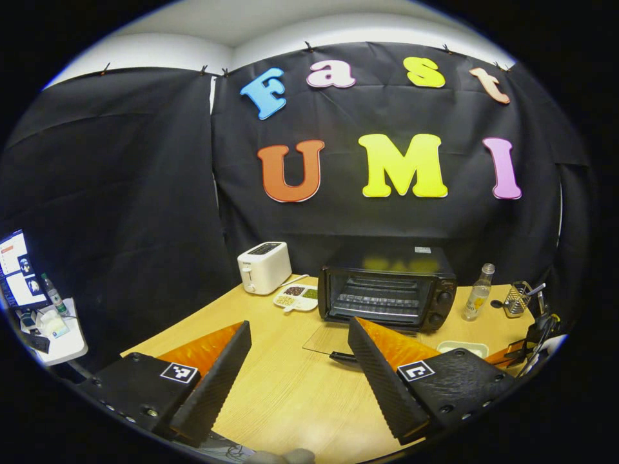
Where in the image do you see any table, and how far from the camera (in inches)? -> (290,386), 11.7 inches
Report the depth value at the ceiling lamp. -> I can't find the ceiling lamp in this picture.
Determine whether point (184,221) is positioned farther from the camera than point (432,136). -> yep
